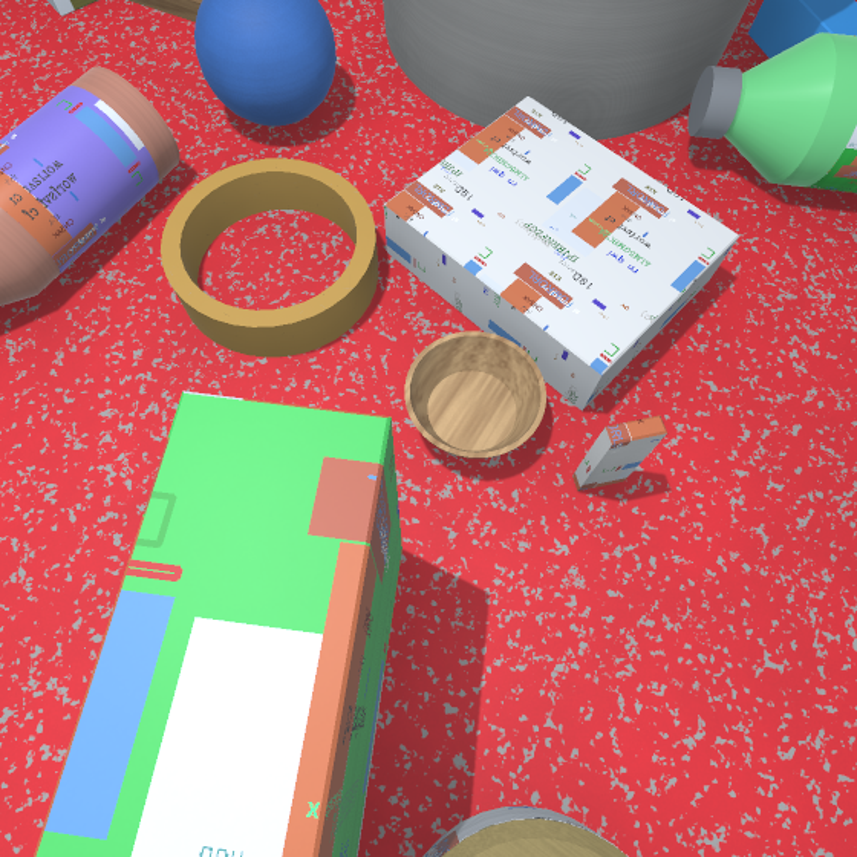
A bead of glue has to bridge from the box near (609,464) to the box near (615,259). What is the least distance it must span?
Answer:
approx. 2.7 cm
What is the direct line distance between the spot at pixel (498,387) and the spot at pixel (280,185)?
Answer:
approx. 14.2 cm
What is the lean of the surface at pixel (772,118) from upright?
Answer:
approx. 22°
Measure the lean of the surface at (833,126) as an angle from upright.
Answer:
approx. 30°
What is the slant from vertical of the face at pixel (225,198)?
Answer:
approx. 0°
